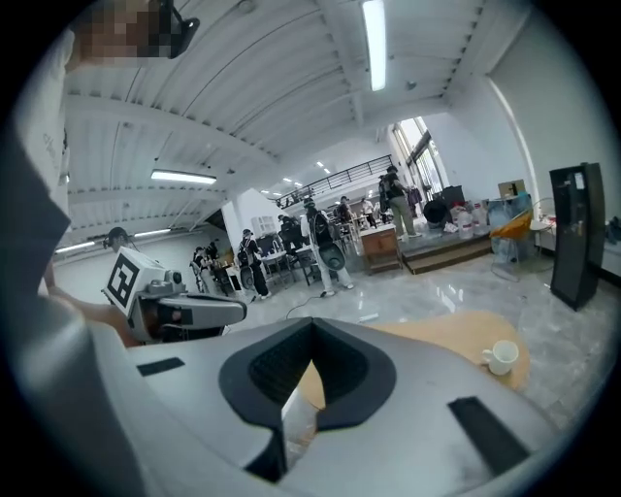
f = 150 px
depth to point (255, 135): 2.05 metres
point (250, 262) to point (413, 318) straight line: 2.78 metres
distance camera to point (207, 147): 1.81 metres
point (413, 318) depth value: 1.15 metres
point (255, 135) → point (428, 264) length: 3.49 metres
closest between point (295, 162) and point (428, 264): Point (428, 264)
